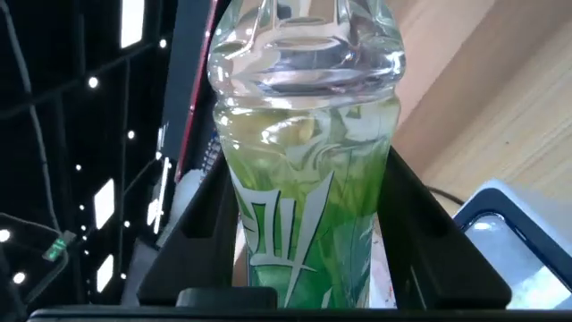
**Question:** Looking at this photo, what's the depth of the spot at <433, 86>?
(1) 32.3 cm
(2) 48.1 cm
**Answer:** 2

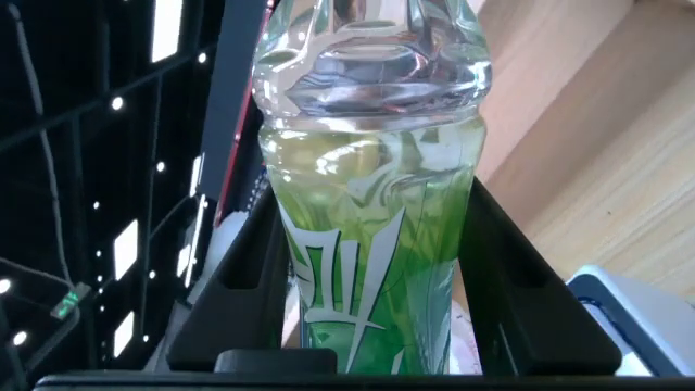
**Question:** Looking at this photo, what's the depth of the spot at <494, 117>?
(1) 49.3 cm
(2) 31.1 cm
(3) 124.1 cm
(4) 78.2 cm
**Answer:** 1

